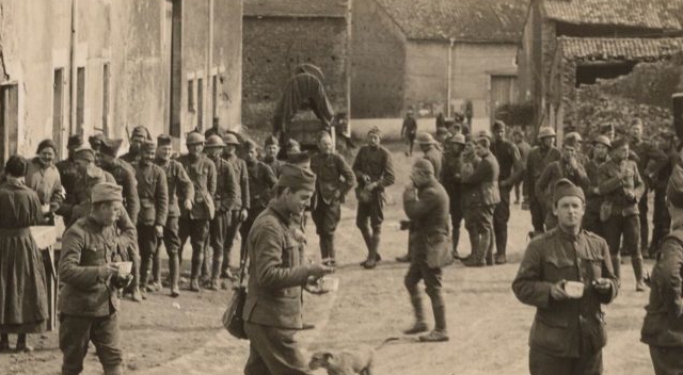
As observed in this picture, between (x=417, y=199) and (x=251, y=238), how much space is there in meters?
6.26

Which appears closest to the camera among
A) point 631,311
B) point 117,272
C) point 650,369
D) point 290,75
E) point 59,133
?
point 117,272

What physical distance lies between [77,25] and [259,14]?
1447 inches

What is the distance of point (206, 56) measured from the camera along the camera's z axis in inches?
1495

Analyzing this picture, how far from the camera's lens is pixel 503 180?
2475 centimetres

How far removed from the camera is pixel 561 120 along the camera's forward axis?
43426mm

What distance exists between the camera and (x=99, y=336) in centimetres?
1249

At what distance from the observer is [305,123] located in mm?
39699

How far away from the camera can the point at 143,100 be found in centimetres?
3011

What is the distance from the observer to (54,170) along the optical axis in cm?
1797

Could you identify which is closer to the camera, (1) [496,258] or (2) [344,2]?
(1) [496,258]

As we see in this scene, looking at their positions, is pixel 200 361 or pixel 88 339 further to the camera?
pixel 200 361

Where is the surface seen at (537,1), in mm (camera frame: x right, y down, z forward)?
(6566, -6244, 53759)

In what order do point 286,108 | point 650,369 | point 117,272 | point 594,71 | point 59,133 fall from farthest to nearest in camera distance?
point 594,71 → point 286,108 → point 59,133 → point 650,369 → point 117,272

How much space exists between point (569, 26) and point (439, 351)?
1418 inches

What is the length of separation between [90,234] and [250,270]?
188 centimetres

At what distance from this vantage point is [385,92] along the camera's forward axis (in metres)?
65.9

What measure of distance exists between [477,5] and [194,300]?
52.1 meters

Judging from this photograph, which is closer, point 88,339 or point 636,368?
point 88,339

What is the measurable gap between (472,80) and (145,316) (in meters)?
49.8

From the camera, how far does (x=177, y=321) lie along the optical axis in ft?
61.3

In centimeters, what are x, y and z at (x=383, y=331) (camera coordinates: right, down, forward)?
(48, 163, 1805)

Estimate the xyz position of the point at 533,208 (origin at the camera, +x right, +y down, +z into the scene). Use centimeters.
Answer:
(279, 30, 2332)
